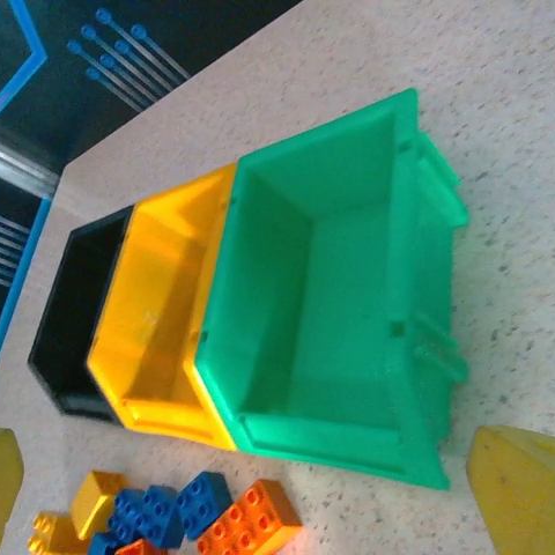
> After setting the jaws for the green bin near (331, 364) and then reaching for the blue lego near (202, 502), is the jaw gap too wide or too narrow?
too wide
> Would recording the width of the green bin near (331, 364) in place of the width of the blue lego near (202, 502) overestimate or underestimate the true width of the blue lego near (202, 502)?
overestimate
